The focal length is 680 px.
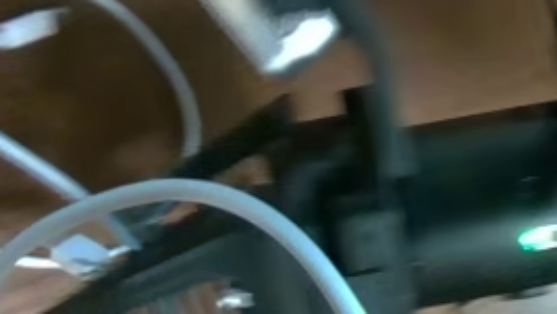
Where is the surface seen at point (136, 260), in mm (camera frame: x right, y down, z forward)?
(-34, 26, 175)

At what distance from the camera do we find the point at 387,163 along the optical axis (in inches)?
6.98

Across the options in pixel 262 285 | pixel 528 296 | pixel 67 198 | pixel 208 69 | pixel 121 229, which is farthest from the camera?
pixel 528 296

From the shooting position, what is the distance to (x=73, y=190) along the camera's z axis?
27.4 cm

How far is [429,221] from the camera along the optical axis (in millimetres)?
178

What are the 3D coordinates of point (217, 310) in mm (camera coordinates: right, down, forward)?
(-15, 38, 172)

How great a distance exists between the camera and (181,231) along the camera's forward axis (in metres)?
0.169

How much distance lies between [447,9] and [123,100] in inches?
7.88

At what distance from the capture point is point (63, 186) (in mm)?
272

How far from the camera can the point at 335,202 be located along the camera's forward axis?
0.534ft

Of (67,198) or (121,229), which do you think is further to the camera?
(67,198)

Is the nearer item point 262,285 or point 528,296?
point 262,285

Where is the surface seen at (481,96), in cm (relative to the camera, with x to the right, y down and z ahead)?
(12.3, -3.8, 40.5)

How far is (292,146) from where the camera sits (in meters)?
0.188

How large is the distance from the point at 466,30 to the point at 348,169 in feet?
0.859

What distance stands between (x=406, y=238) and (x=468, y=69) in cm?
24.6

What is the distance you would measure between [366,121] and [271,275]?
0.055 metres

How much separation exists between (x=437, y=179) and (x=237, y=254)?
0.059m

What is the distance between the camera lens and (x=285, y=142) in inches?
7.57

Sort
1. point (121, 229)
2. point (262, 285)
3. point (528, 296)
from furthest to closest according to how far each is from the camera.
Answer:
point (528, 296) → point (121, 229) → point (262, 285)

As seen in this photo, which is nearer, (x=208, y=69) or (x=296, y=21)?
(x=296, y=21)

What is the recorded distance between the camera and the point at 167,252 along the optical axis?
16.9 centimetres

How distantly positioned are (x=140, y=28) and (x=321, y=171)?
5.88 inches
